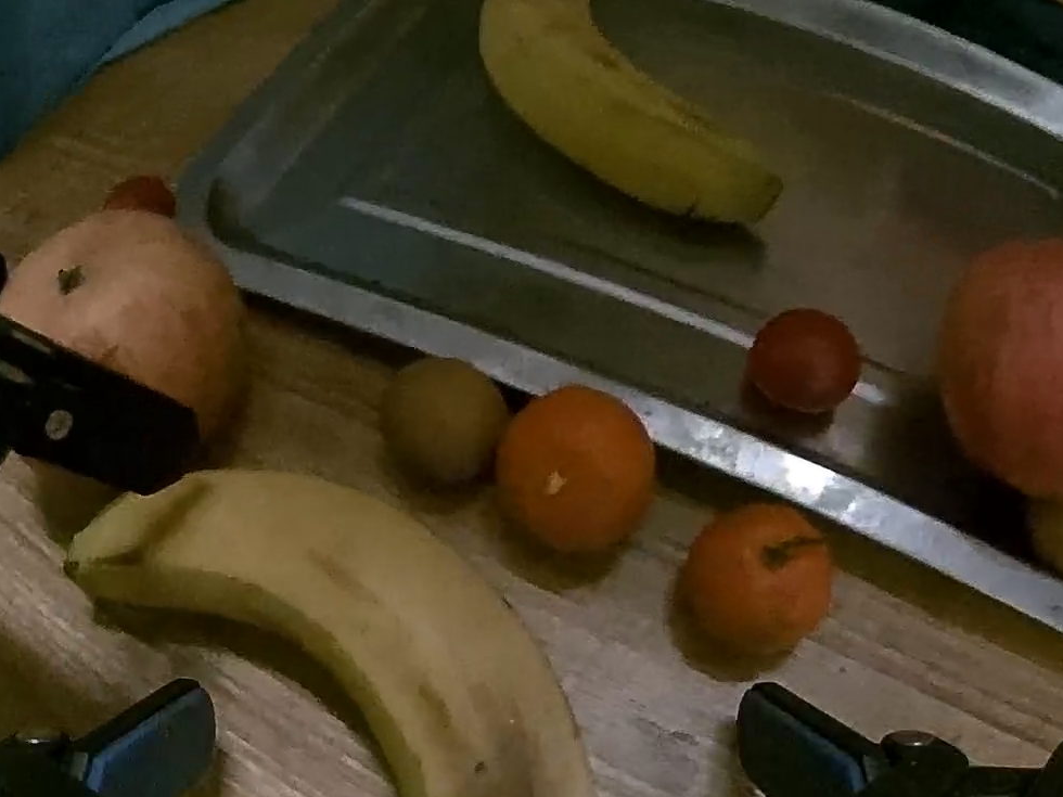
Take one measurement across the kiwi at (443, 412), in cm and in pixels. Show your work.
Physical size ≈ 2.7 cm
Edge pixels: (416, 479), (465, 362)
Apparent size = √((465 − 416)² + (479 − 362)²) = 127 px
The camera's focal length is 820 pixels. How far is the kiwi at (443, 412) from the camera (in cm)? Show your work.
Depth = focal length × physical size / apparent size = 820 × 2.7 / 127 = 17.4 cm
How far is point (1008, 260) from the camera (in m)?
0.134
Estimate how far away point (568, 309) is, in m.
0.200
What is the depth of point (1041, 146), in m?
0.208
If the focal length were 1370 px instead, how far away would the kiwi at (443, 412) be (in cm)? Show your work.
Depth = focal length × physical size / apparent size = 1370 × 2.7 / 127 = 29.1 cm
